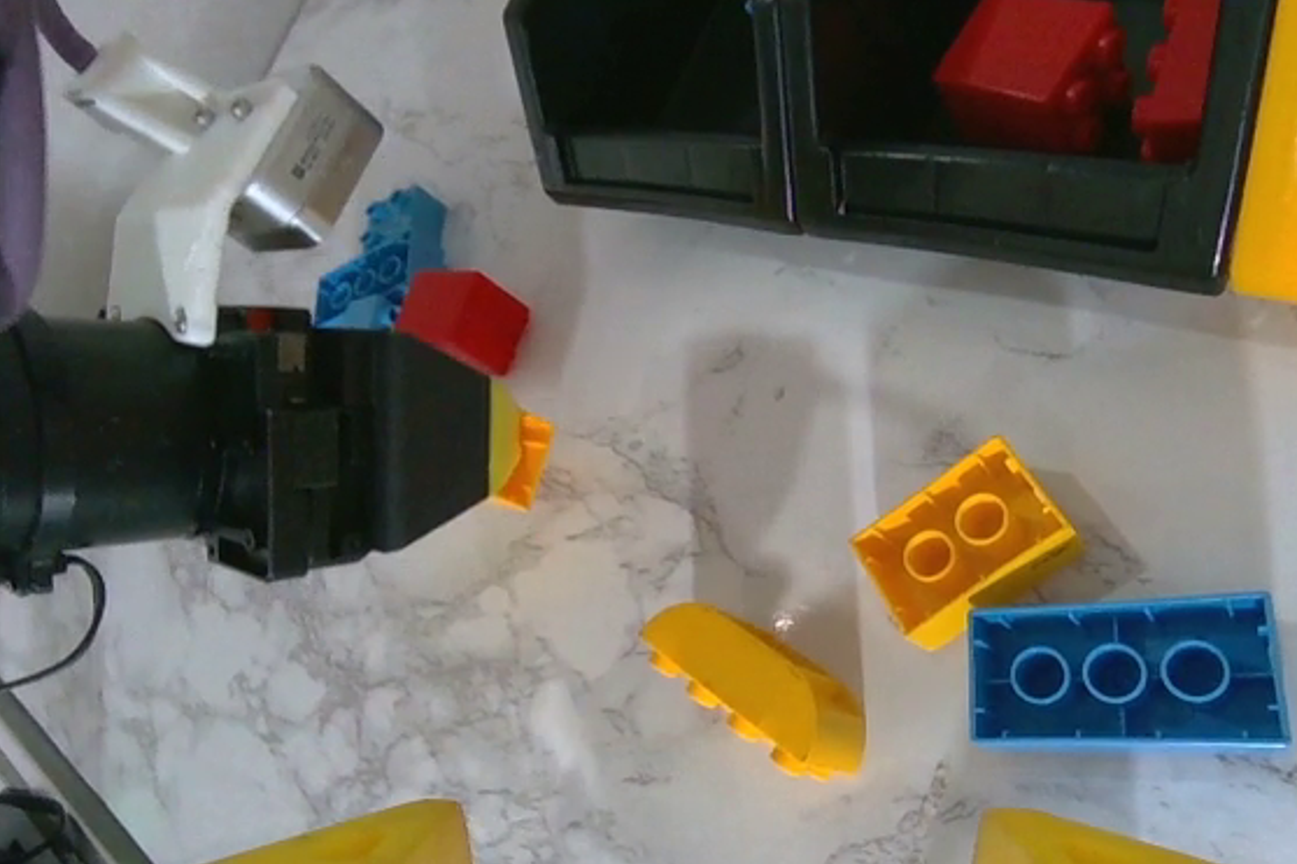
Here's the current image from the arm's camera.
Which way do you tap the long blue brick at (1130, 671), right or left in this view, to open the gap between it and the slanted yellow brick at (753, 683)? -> right
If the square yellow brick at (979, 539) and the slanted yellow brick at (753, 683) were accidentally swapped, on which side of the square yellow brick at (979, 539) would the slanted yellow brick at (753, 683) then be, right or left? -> right
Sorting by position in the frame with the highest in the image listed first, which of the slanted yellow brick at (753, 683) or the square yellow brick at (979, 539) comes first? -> the square yellow brick
